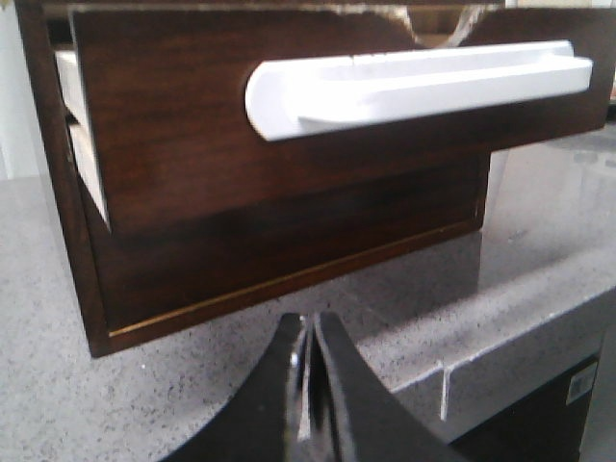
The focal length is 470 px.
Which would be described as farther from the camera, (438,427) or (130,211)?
(438,427)

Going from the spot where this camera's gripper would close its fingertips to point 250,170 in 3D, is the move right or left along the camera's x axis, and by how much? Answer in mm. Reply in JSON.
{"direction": "left", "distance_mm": 23}

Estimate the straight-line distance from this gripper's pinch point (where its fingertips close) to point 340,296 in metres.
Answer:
0.227

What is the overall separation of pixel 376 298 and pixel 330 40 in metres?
0.197

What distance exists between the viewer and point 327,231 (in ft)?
1.147

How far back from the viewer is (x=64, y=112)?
0.242m

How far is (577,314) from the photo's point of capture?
32.5 centimetres

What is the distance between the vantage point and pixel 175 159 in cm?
17.5

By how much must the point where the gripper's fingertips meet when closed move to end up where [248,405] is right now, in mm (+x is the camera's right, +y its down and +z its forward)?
(-9, -3, -43)

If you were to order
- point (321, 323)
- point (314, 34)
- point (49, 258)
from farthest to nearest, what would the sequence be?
1. point (49, 258)
2. point (314, 34)
3. point (321, 323)

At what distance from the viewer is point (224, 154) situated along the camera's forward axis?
18.5cm

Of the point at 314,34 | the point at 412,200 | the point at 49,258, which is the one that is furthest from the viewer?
the point at 49,258

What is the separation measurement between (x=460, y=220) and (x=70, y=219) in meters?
0.311

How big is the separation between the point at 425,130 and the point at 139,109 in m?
0.137

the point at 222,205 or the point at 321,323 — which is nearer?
the point at 321,323

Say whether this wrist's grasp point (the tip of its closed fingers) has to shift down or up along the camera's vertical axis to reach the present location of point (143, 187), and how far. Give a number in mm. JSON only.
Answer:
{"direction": "up", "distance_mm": 42}

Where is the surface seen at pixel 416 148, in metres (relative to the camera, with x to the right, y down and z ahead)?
(0.054, -0.031, 0.237)

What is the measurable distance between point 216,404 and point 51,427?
81mm

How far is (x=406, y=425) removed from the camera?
6.9 cm

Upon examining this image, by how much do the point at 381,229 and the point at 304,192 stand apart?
0.179 m

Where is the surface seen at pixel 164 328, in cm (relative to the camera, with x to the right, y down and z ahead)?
(-9.1, 7.4, 30.2)

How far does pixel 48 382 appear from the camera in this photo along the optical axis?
27.0cm

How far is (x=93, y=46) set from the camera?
0.501ft

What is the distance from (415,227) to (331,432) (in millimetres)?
337

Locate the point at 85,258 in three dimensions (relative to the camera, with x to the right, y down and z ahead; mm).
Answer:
(-124, 26, 266)

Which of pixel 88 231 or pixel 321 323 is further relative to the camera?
pixel 88 231

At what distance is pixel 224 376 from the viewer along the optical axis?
268 millimetres
